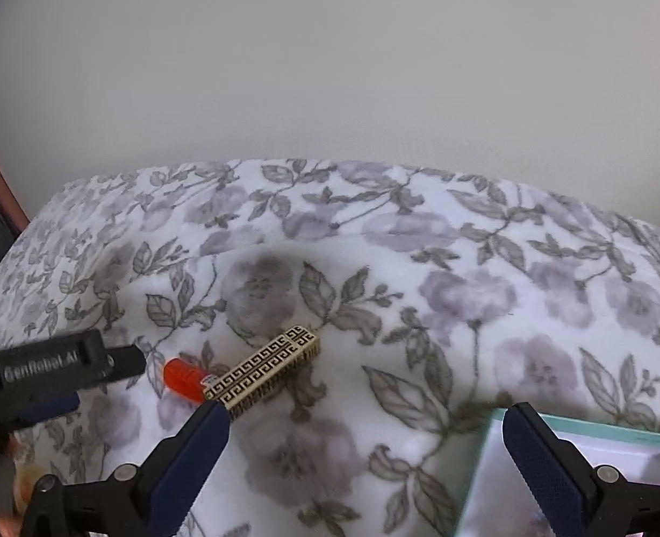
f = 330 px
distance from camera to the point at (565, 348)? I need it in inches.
It's roughly 7.0 in from the lens.

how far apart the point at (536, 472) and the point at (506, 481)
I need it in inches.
Around 3.7 in, point to point.

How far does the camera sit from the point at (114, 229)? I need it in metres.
Approximately 0.377 m.

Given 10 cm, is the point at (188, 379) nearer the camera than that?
no

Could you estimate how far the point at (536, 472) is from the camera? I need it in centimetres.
6.8 cm, roughly.

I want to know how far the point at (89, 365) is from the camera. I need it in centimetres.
It's about 10.7 cm away.

